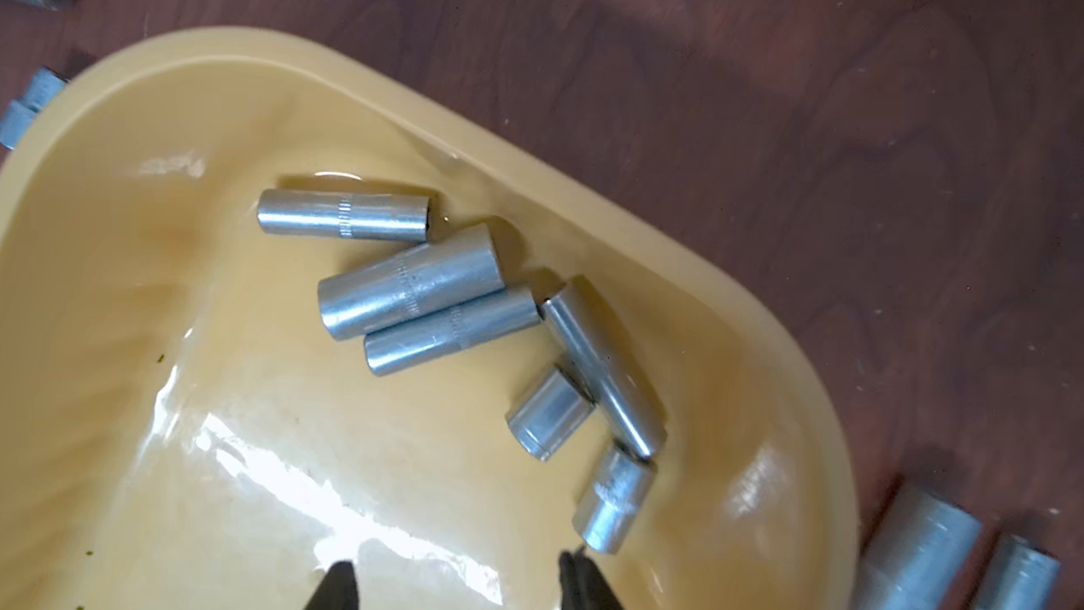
The real width of the thicker socket near (435, 275) is roughly 16 mm.
Measured along its longest side, the thicker socket near (435, 275) is about 48 mm.
By my estimate, the thicker socket near (435, 275) is 147 mm from the camera.
